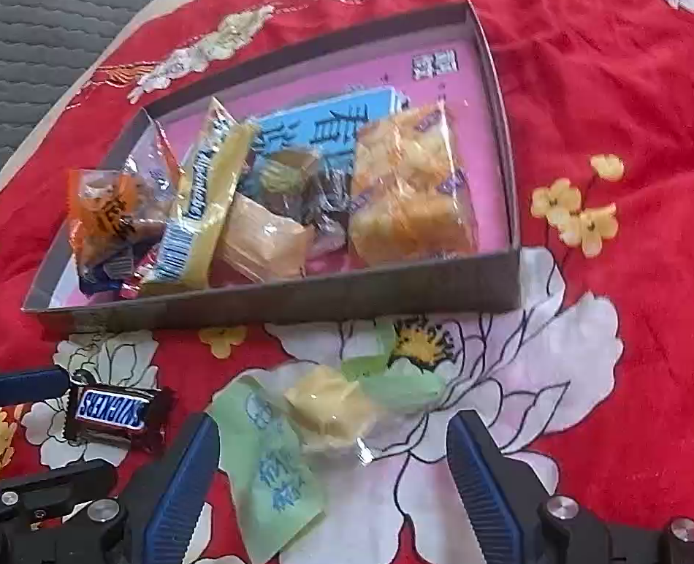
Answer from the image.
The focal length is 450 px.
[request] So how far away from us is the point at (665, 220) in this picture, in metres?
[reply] 0.15 metres
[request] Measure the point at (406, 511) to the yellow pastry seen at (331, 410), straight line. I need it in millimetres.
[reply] 42 millimetres
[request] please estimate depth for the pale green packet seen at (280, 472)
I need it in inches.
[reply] 6 inches
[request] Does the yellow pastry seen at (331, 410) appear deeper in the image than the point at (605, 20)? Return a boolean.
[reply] false
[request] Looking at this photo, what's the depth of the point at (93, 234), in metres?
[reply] 0.22 metres
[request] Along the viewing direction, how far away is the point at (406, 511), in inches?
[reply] 5 inches
